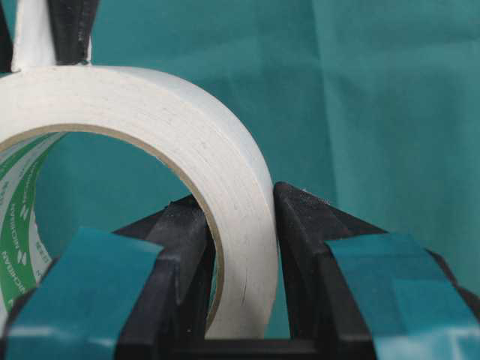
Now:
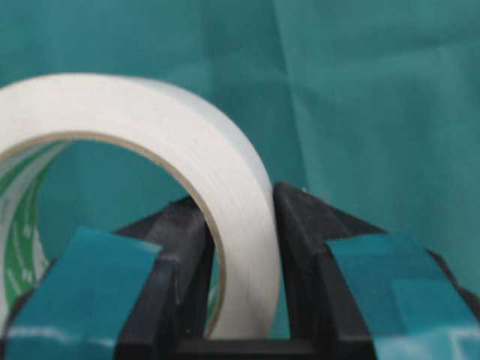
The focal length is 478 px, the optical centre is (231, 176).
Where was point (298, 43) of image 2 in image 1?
[332, 29]
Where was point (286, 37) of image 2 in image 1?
[321, 21]
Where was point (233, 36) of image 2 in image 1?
[267, 18]
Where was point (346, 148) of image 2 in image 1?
[375, 138]
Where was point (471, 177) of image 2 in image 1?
out of view
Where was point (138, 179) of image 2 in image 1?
hidden
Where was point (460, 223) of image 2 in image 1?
out of view
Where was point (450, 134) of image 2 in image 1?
out of view
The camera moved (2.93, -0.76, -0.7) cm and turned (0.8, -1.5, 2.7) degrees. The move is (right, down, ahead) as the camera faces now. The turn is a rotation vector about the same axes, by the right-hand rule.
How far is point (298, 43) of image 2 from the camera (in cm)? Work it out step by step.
In image 1: (332, 29)
Lens distortion: small
With the camera's turn undone = (332, 29) rotated by (-0.8, 1.5, -2.7) degrees = (338, 31)
Shift in x = 338 − 298 = 40 px
Pixels from centre = 338 − 231 = 107 px
Depth = (focal length × move right − pixels from centre × move ahead) ÷ shift = (478 × 2.93 − 107 × (-0.7)) ÷ 40 = (1400.54 − (-74.9)) ÷ 40 = 1475.44 ÷ 40 = 36.9 cm
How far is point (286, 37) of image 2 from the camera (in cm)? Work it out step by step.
In image 1: (321, 21)
Lens distortion: small
With the camera's turn undone = (321, 21) rotated by (-0.8, 1.5, -2.7) degrees = (326, 23)
Shift in x = 326 − 286 = 40 px
Pixels from centre = 326 − 231 = 95 px
Depth = (focal length × move right − pixels from centre × move ahead) ÷ shift = (478 × 2.93 − 95 × (-0.7)) ÷ 40 = (1400.54 − (-66.5)) ÷ 40 = 1467.04 ÷ 40 = 36.7 cm
